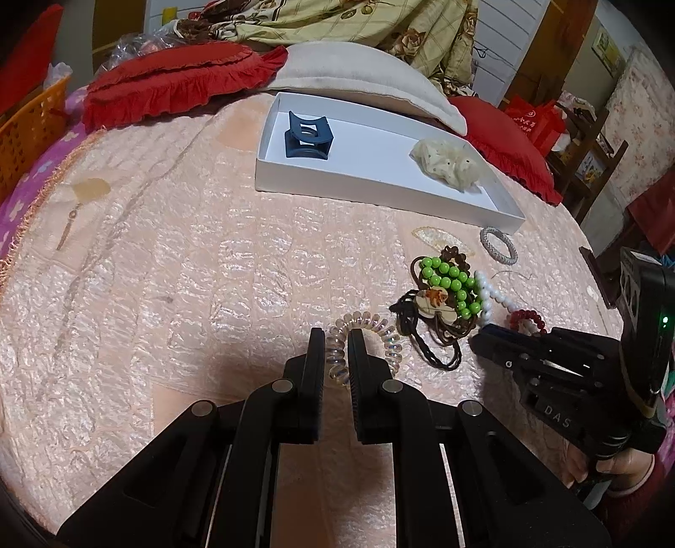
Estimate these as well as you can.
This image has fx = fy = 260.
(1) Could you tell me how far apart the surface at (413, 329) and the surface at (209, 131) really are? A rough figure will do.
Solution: Measured in 3D, the distance from the surface at (413, 329) to the surface at (209, 131) is 30 cm.
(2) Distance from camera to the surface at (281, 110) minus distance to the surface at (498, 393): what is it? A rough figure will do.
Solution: The extra depth of the surface at (281, 110) over the surface at (498, 393) is 17 cm.
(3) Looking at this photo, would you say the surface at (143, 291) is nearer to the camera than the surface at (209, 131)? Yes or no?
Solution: yes
